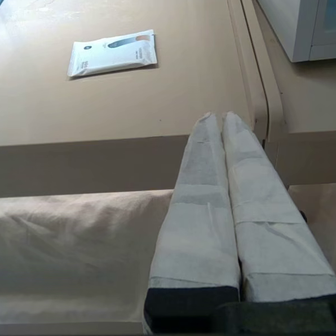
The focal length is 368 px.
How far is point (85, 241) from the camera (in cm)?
74.1
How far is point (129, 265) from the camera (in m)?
0.757
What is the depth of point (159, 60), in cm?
51.8
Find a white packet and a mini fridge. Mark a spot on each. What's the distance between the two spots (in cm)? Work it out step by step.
White packet: pixel (113, 52), depth ≈ 53.3 cm
Mini fridge: pixel (278, 7), depth ≈ 49.1 cm
Offset across the image ≈ 23.6 cm
Depth offset = 53.3 − 49.1 = 4.2 cm
Total distance = √(offset across the image² + depth offset²) = √(23.6² + 4.2²) = 24.0 cm
